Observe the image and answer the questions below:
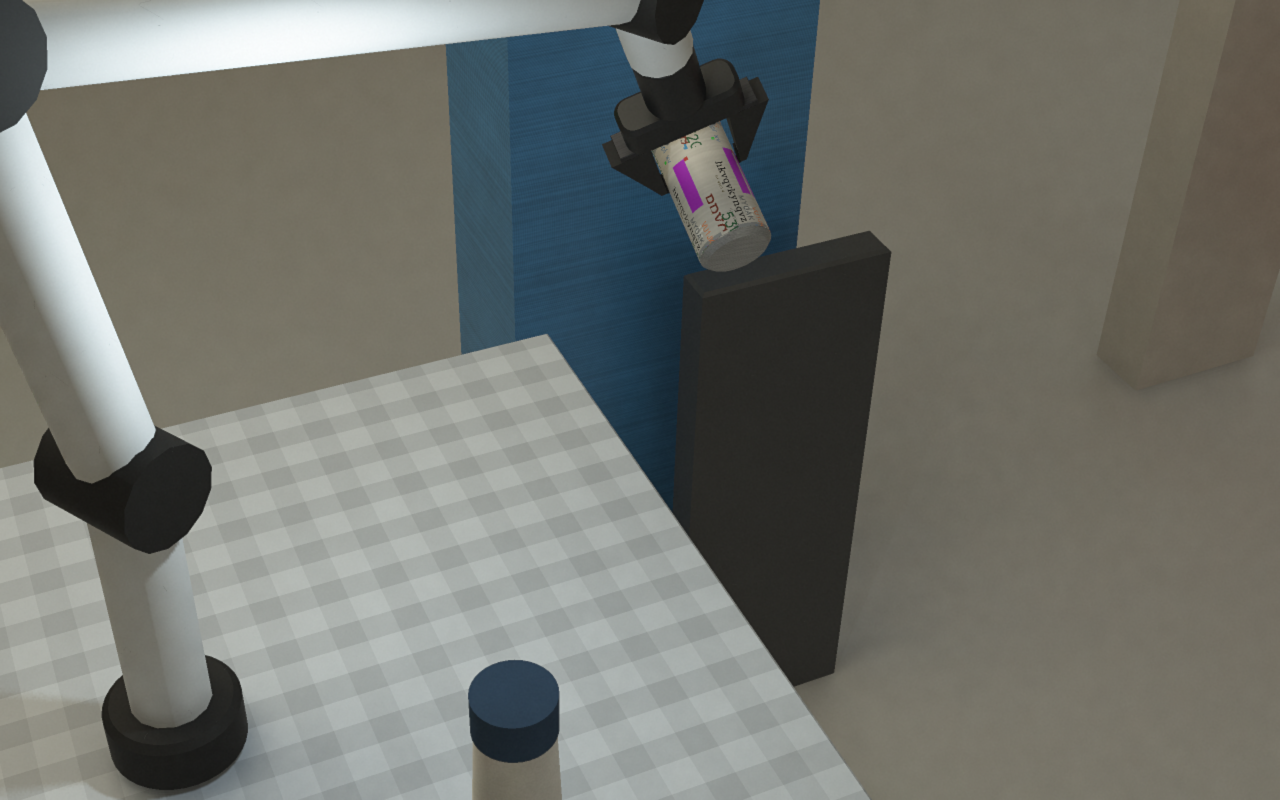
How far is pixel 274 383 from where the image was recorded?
2.716 m

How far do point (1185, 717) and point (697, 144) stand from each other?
134.4cm

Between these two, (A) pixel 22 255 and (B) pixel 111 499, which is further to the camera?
(B) pixel 111 499

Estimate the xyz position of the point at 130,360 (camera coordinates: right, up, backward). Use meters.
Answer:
(-0.815, 0.063, -2.754)

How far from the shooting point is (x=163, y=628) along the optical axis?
85.3 cm

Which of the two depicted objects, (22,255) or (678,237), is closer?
(22,255)

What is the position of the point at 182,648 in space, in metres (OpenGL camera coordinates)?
(-0.231, -0.125, -0.868)

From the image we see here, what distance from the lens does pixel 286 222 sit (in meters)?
3.084

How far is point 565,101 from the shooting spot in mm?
1705

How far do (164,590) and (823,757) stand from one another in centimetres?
35.9

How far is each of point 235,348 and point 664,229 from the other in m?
1.158

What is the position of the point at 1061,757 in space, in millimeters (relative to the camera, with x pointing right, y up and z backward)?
(528, -448, -2157)

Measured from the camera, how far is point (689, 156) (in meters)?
1.200

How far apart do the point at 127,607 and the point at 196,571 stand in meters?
0.196

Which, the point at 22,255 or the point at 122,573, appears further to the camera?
the point at 122,573

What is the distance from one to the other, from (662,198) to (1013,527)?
93.1cm

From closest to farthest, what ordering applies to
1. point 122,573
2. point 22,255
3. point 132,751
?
point 22,255 → point 122,573 → point 132,751

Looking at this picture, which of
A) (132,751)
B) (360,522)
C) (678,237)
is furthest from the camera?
(678,237)

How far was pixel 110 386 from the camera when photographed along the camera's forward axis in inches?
29.68

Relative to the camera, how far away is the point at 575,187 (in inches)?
69.74

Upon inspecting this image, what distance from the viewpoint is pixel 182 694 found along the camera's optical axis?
34.81 inches

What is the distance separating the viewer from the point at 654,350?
1.951 m

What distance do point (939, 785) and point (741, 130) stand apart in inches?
46.88
